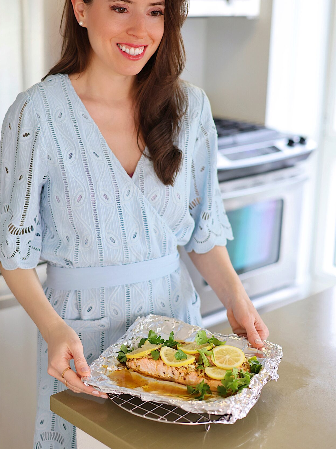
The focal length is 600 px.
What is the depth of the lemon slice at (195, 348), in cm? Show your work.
Edge pixels: (177, 348), (210, 348)
Physical span: about 5.6 cm
Apparent span = 210 - 177 = 33 px
Distance = focal length * physical span / apparent span = 600 * 5.6 / 33 = 101.8 cm
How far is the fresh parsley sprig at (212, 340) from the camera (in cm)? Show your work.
Edge pixels: (197, 331), (223, 344)
Physical span: about 5.0 cm
Apparent span = sqrt((223 - 197)^2 + (344 - 331)^2) = 29 px
Distance = focal length * physical span / apparent span = 600 * 5.0 / 29 = 103.4 cm
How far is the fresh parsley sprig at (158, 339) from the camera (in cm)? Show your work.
Edge pixels: (139, 341), (177, 341)
Physical span: about 6.5 cm
Apparent span = 177 - 139 = 38 px
Distance = focal length * physical span / apparent span = 600 * 6.5 / 38 = 102.6 cm
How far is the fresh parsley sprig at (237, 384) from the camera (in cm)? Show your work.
Edge pixels: (237, 368), (222, 396)
Physical span: about 4.8 cm
Apparent span = sqrt((237 - 222)^2 + (396 - 368)^2) = 32 px
Distance = focal length * physical span / apparent span = 600 * 4.8 / 32 = 90.0 cm
